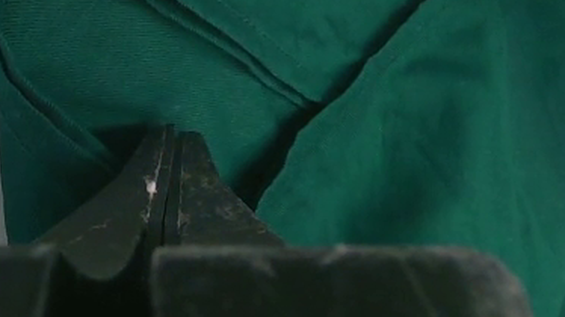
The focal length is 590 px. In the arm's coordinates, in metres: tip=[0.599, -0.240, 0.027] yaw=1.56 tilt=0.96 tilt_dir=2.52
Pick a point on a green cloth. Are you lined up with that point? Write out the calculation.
Green cloth: pixel (387, 49)
Spot straight below the gripper: (171, 136)
Error right in the picture ≈ 0.092 m
Error up in the picture ≈ 0.016 m
Picture right, in the arm's axes = (cos(yaw), sin(yaw)) = (cos(1.56), sin(1.56)) = (0.011, 1.000)
Picture up, in the arm's axes = (-sin(yaw), cos(yaw)) = (-1.000, 0.011)
Move = error right × picture right + error up × picture up = 0.092 × (0.011, 1.000) + 0.016 × (-1.000, 0.011) = (-0.015, 0.092) m
Target = tip + move = (0.599, -0.240) + (-0.015, 0.092) = (0.584, -0.148) m
Length of the move = √((-0.015)² + 0.092²) = 0.093 m
Lined up (within 0.02 m)? 0.093 ≥ 0.02, so no
